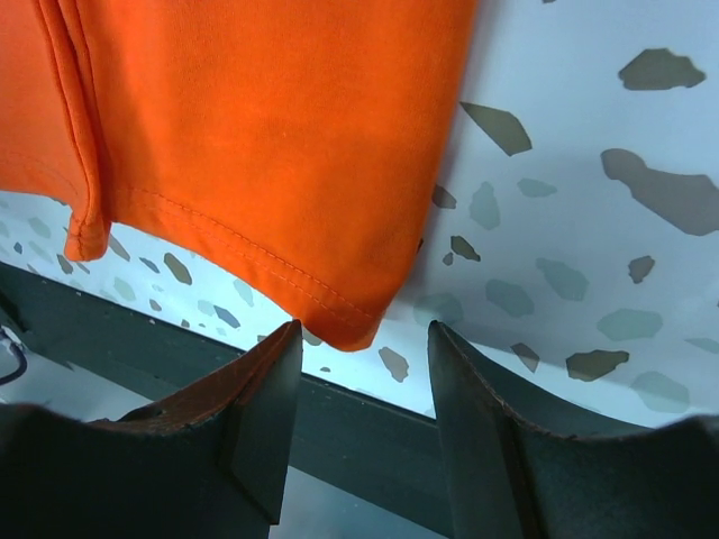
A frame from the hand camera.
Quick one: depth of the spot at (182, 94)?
5.0 inches.

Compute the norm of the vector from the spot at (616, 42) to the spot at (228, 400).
3.8 inches.

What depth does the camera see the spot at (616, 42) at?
3.2 inches.

